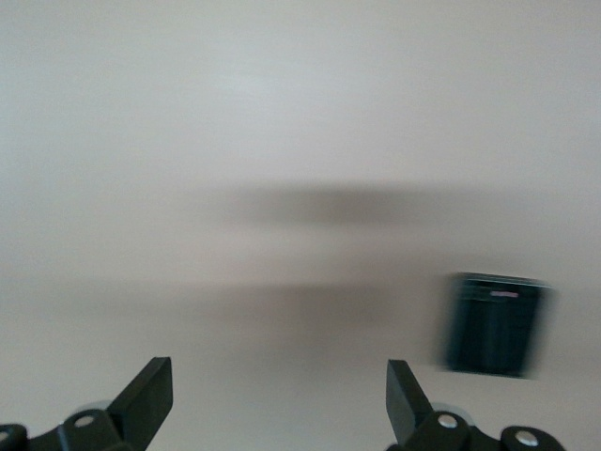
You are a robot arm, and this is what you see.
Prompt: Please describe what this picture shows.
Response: Two black gripper fingers extend from the bottom edge over a plain pale surface with soft shadows, and a dark, roughly rectangular object lies towards the right.

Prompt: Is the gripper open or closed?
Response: It is open.

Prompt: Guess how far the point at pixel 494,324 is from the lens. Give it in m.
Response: Approx. 0.287 m

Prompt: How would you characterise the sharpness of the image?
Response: The dark object and the shadows are noticeably blurred, whereas the gripper fingers appear fairly sharp.

